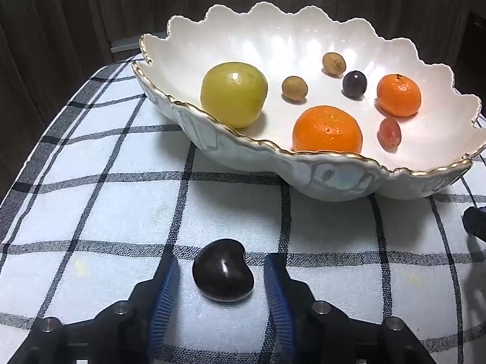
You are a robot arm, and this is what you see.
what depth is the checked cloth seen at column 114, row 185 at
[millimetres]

162

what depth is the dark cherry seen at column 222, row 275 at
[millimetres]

105

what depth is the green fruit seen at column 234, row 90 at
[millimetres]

150

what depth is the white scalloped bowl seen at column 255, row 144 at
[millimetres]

97

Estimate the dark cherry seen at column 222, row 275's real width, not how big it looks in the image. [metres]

0.024

